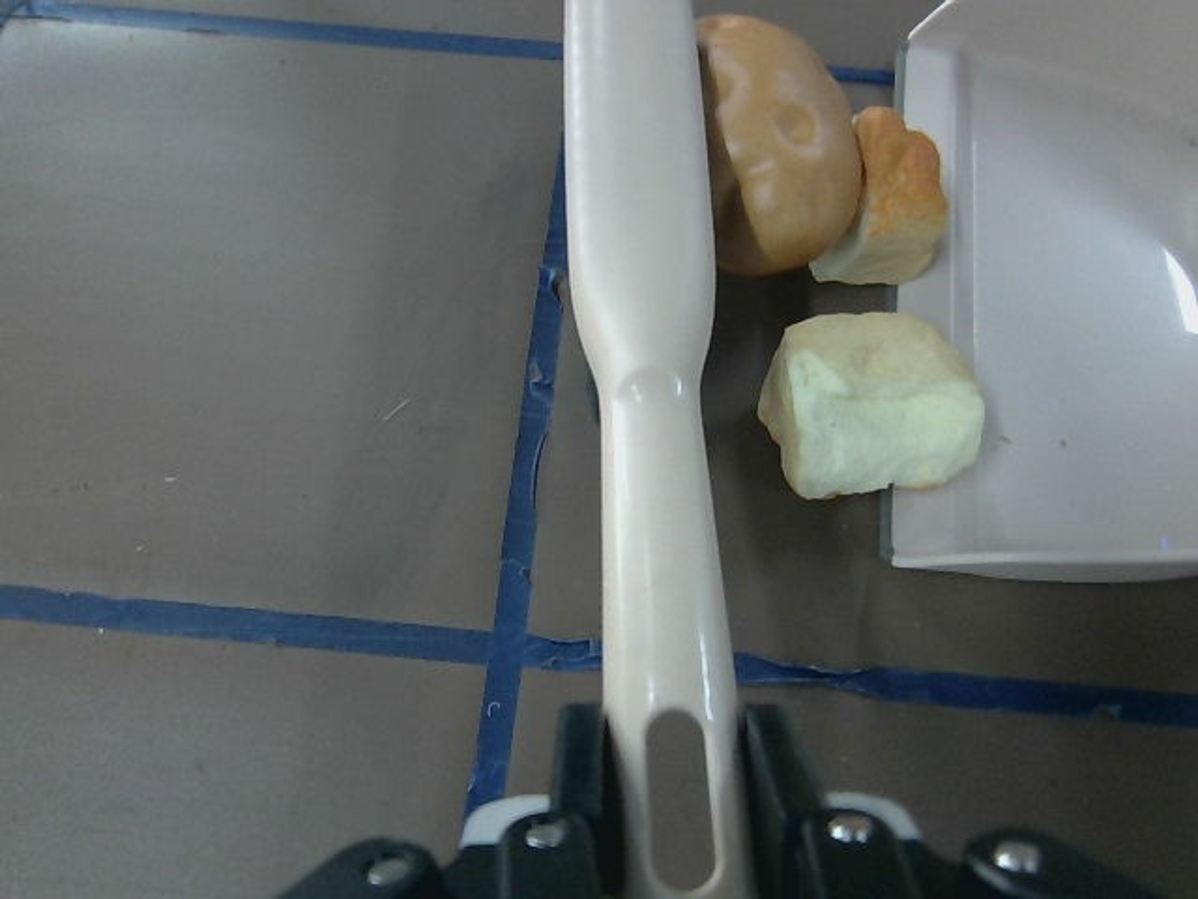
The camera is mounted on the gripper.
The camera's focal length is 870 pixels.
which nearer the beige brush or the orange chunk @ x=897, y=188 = the beige brush
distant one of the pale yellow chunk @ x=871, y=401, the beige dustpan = the beige dustpan
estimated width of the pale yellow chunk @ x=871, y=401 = 6.5 centimetres
